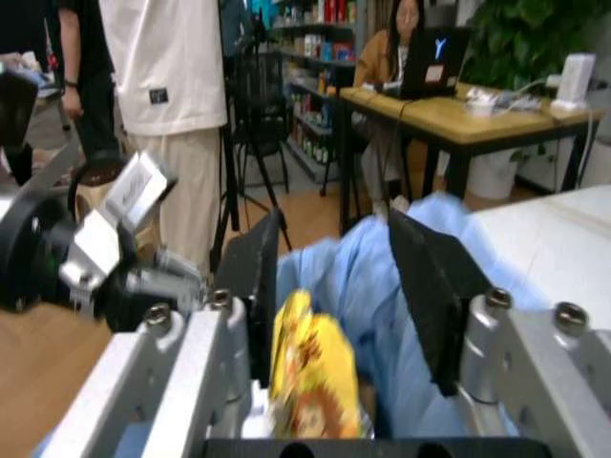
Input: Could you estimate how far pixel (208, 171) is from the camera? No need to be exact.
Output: About 1.0 m.
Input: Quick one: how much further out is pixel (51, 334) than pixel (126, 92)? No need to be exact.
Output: About 0.6 m.
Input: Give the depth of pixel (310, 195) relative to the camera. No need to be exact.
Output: About 2.7 m.
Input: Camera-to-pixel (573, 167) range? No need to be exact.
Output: About 1.4 m.
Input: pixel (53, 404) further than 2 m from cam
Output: No.
